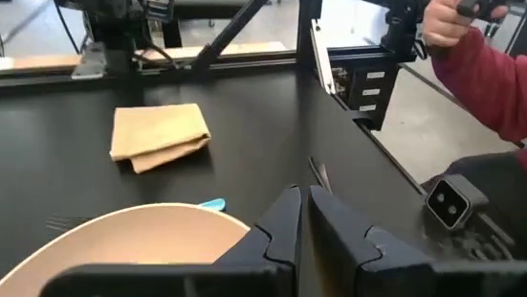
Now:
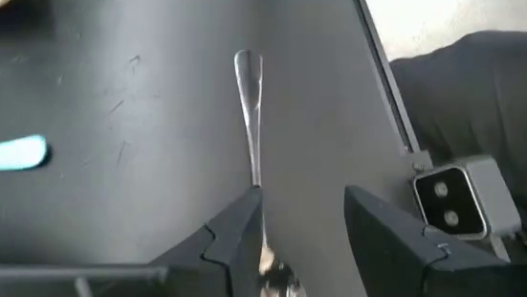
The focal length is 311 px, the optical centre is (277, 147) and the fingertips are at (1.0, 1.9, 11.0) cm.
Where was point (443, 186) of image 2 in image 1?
[441, 195]
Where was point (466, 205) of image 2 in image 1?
[455, 198]
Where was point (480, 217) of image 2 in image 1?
[465, 202]
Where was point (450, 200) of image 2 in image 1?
[448, 200]
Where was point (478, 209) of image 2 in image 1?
[464, 198]
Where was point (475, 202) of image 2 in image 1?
[461, 195]
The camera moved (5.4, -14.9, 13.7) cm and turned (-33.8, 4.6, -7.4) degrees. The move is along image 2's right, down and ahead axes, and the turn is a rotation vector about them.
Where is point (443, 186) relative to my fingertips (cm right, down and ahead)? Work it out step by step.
Same point in image 1: (441, 195)
Lens distortion: small
Corrected for the turn = (441, 195) rotated by (33.8, -4.6, 7.4) degrees = (424, 25)
Disparity in y = 25 - 186 = -161 px
Pixels from centre = 25 - 147 = -122 px
Depth = (focal length · move down - pixels from centre · move ahead) / disparity = (311 · (-14.9) - (-122) · 13.7) / (-161) = (-4633.9 - (-1671.4)) / (-161) = -2962.5 / (-161) = 18.4 cm
Right of the camera = (x - centre x) · depth / focal length = (443 - 277) · 18.4 / 311 = 9.8 cm
Down from the camera = (y - centre y) · depth / focal length = (186 - 147) · 18.4 / 311 = 2.3 cm
From the fingertips = (right, down, depth) - fingertips = (9.8, 2.3, 18.4) - (1.0, 1.9, 11.0) = (8.8, 0.4, 7.4) cm
Is that point where the fingertips would close? no
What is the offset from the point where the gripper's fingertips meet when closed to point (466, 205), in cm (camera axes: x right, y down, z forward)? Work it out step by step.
Same point in image 1: (455, 198)
Lens distortion: small
Corrected for the turn = (455, 198) rotated by (33.8, -4.6, 7.4) degrees = (436, 31)
Disparity in y = 31 - 205 = -174 px
Pixels from centre = 31 - 147 = -116 px
Depth = (focal length · move down - pixels from centre · move ahead) / disparity = (311 · (-14.9) - (-116) · 13.7) / (-174) = (-4633.9 - (-1589.2)) / (-174) = -3044.7 / (-174) = 17.5 cm
Right of the camera = (x - centre x) · depth / focal length = (466 - 277) · 17.5 / 311 = 10.6 cm
Down from the camera = (y - centre y) · depth / focal length = (205 - 147) · 17.5 / 311 = 3.3 cm
From the fingertips = (right, down, depth) - fingertips = (10.6, 3.3, 17.5) - (1.0, 1.9, 11.0) = (9.6, 1.4, 6.5) cm
Is that point where the fingertips would close? no
